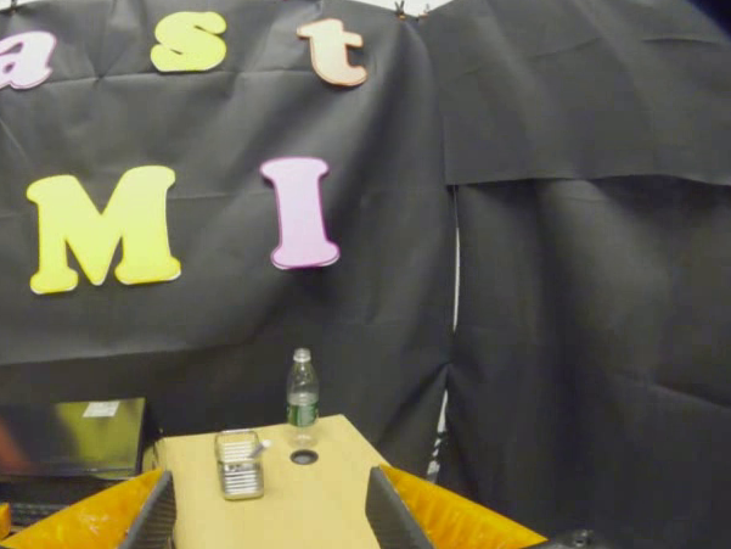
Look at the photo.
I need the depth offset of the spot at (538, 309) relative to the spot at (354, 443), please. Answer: By about 0.208 m.
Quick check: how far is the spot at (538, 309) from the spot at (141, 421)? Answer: That's roughly 0.853 m.
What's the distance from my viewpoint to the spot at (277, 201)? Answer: Estimated at 0.887 m.
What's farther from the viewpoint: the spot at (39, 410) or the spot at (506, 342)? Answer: Probably the spot at (506, 342).
